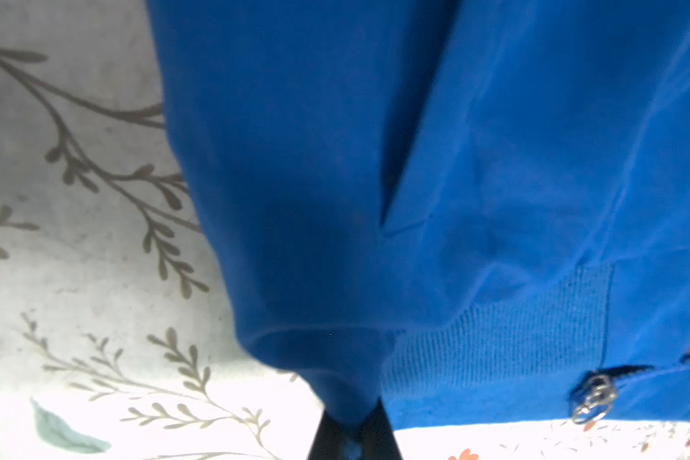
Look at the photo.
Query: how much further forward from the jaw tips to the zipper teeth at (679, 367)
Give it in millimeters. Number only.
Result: 41
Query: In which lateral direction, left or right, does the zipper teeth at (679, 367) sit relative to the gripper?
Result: right
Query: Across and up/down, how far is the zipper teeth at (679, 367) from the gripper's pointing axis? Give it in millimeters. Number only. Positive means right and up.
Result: (161, -38)
